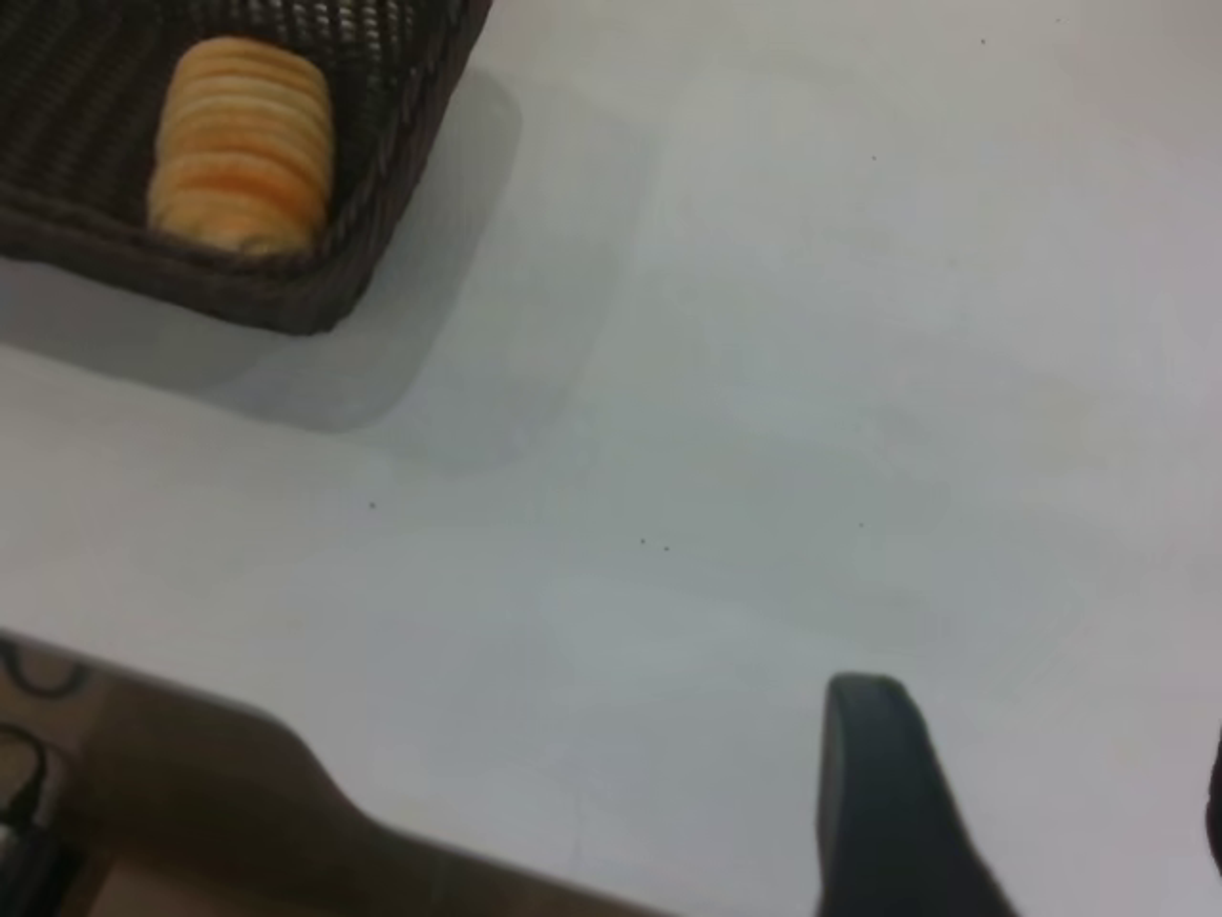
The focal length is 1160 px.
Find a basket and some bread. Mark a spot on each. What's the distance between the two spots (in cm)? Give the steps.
Basket: at (86, 65), depth: about 51.7 cm
Bread: at (249, 134), depth: about 42.5 cm
Gap across the image: about 11.4 cm
Depth gap = 51.7 - 42.5 = 9.2 cm
Total distance = sqrt(gap across the image^2 + depth gap^2) = sqrt(11.4^2 + 9.2^2) = 14.6 cm
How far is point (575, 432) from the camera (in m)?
0.469
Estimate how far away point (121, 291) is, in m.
0.487
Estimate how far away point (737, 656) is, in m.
0.432
